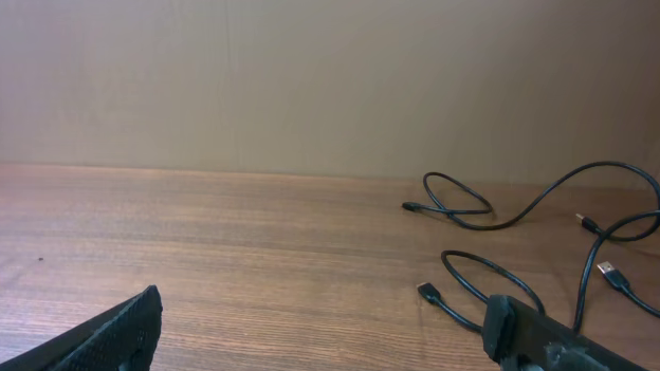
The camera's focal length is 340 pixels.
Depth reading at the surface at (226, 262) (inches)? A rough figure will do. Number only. 16
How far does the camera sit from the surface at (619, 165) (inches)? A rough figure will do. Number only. 22
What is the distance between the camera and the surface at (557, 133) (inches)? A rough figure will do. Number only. 23
